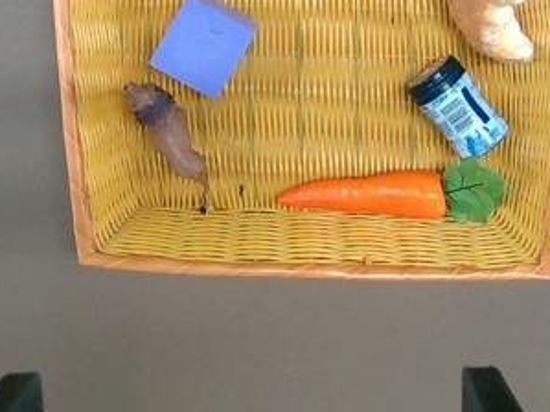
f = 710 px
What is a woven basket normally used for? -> It is normally used for holding or carrying things.
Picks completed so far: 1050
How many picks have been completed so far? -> So far, 1050 picks have been completed.
How far away does the purple cube at (203, 41) sit from the point where this was shot, in inches? -> 21.1in.
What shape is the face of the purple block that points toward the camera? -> Roughly square
Give me the range from the camera to point (438, 263). Measure in inches. -> 23.1in.
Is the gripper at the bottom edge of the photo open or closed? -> Open
